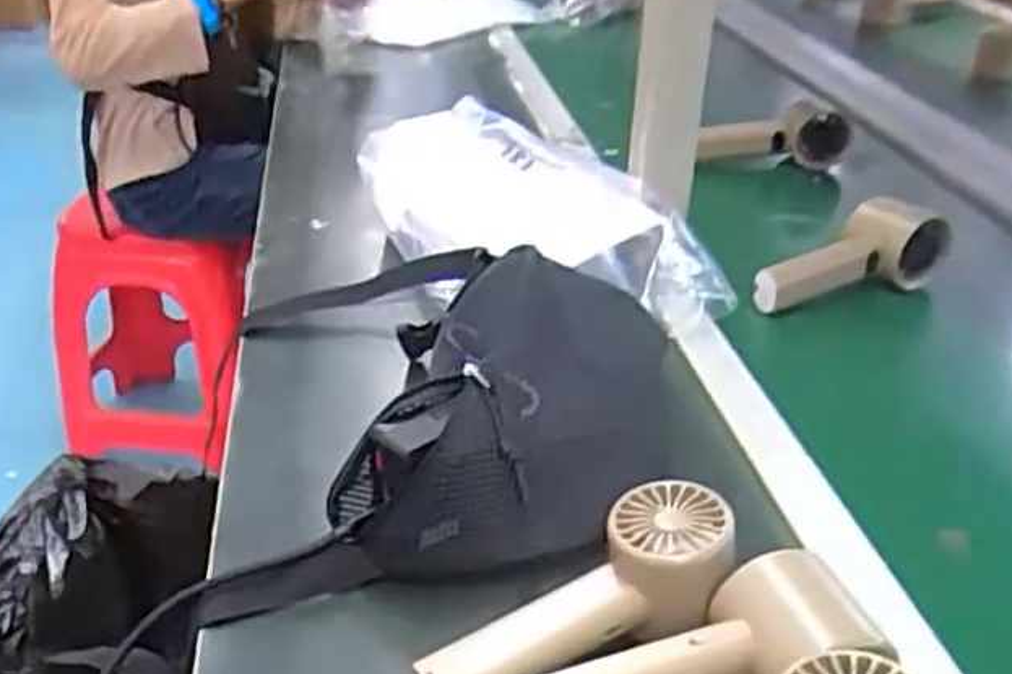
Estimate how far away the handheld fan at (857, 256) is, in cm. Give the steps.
Edges: (756, 273), (951, 240)
True span ≈ 14.5 cm
Apparent span = √((951 − 756)² + (273 − 240)²) = 198 px
Focal length ≈ 1030 px
Depth = focal length × true span ÷ apparent span = 1030 × 14.5 ÷ 198 = 75.4 cm
